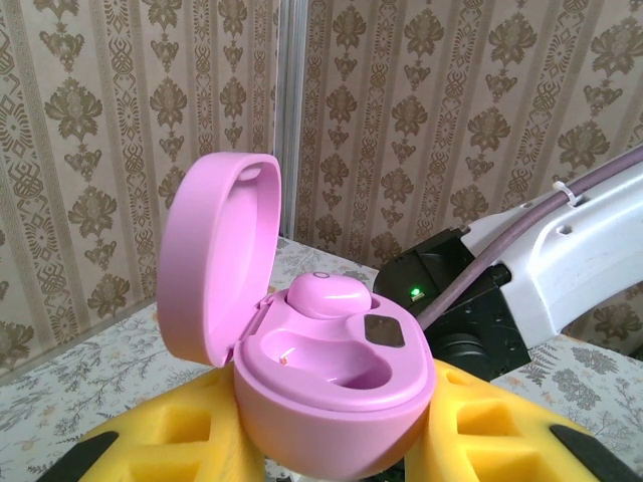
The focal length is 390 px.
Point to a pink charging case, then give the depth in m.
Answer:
[332, 392], 0.066 m

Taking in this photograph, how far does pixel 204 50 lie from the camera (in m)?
0.62

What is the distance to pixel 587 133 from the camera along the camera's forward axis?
1.931 ft

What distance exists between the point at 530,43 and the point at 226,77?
491 mm

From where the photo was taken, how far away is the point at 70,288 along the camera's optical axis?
21.19 inches

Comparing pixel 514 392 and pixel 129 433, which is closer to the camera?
pixel 129 433

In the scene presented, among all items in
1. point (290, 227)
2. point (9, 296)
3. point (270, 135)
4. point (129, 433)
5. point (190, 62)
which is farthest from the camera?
point (290, 227)

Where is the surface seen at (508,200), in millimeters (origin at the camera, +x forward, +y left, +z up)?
(676, -319, 72)

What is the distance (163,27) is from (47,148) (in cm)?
23.1

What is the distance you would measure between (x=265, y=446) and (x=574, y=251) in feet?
0.58

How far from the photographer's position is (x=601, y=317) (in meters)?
0.66

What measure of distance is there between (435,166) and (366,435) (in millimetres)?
705

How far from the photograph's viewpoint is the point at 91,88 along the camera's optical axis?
48.7 centimetres

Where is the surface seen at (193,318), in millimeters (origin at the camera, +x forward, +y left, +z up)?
(71, 24, -14)

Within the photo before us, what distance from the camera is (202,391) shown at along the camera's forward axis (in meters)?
0.07

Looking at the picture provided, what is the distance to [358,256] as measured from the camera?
0.88 meters

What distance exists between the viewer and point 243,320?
0.10 metres

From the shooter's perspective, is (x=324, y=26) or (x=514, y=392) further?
(x=324, y=26)

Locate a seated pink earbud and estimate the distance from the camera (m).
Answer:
(330, 296), 0.093 m
